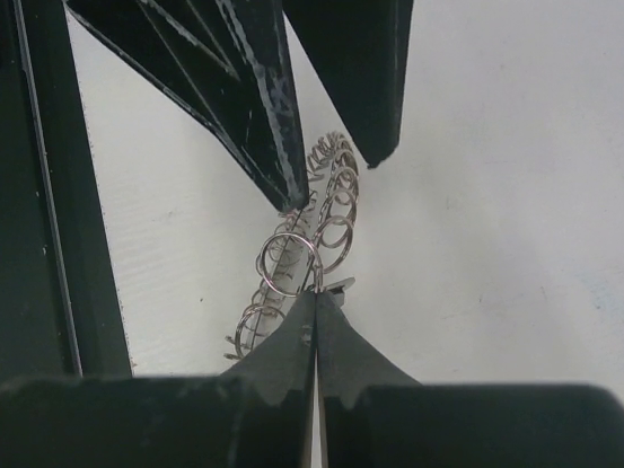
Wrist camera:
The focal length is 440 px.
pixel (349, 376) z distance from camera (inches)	3
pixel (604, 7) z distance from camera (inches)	14
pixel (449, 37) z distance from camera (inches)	13
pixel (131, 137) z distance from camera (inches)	12
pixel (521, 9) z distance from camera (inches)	14
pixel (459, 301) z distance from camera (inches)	11
